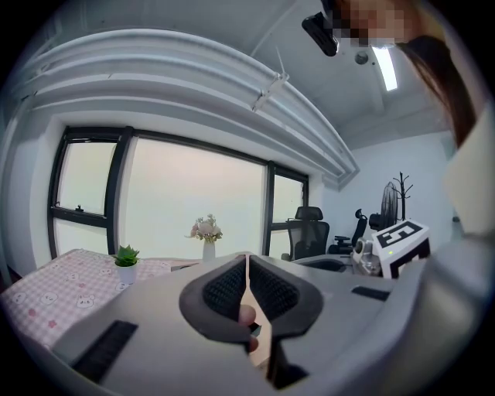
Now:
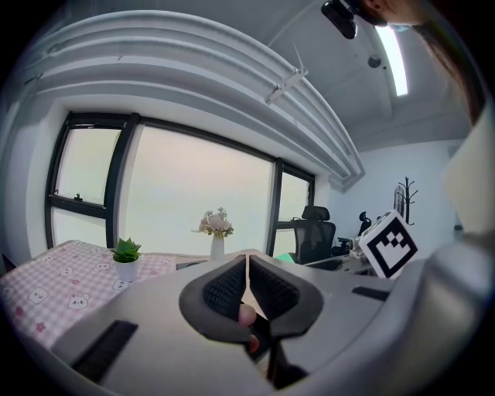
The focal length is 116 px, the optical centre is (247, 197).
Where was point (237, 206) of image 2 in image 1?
[230, 210]
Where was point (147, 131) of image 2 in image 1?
[141, 142]
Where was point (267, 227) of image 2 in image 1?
[261, 229]
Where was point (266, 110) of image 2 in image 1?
[254, 117]
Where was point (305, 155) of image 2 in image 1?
[296, 157]
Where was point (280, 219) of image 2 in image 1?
[274, 220]
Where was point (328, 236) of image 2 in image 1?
[322, 235]
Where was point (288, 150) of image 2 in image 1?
[279, 153]
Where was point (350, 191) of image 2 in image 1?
[345, 189]
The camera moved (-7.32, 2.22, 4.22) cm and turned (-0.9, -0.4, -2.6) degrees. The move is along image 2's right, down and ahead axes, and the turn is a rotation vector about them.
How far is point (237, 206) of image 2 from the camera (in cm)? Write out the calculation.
Match in image 1: (230, 210)
Lens distortion: small
With the camera's turn undone = (230, 210) rotated by (0.9, 0.4, 2.6) degrees = (230, 207)
Disparity in x = 230 - 237 = -7 px, too small to triangulate
Depth: about 128.5 cm
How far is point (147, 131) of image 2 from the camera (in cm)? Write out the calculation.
Match in image 1: (141, 142)
Lens distortion: too large to triangulate
Depth: about 82.1 cm
